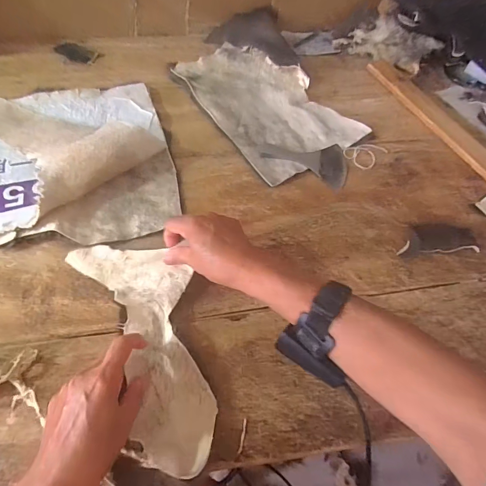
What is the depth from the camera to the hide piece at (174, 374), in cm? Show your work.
Opposite edges: (107, 245), (186, 479)
Actual span across the line of sight ≈ 26.8 cm
Apparent span = √((186 − 107)² + (479 − 245)²) = 247 px
Focal length ≈ 340 px
Distance = focal length × actual span / apparent span = 340 × 26.8 / 247 = 36.9 cm
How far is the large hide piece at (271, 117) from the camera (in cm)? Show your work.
Opposite edges: (171, 68), (371, 132)
Actual span across the line of sight ≈ 38.3 cm
Apparent span = √((371 − 171)² + (132 − 68)²) = 210 px
Distance = focal length × actual span / apparent span = 340 × 38.3 / 210 = 62.0 cm
